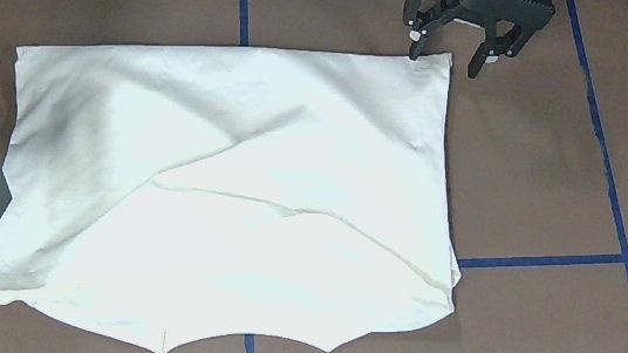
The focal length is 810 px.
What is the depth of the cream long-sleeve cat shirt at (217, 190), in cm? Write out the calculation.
Opposite edges: (217, 45), (217, 334)
True span ≈ 32.3 cm
Apparent span = 334 - 45 = 289 px
Distance from the camera = focal length · true span / apparent span = 810 · 32.3 / 289 = 90.5 cm
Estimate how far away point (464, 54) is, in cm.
96.1
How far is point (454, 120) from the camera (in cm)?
91.4
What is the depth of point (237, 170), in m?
0.857
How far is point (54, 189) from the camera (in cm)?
84.1
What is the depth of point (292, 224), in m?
0.843
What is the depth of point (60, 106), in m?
0.875
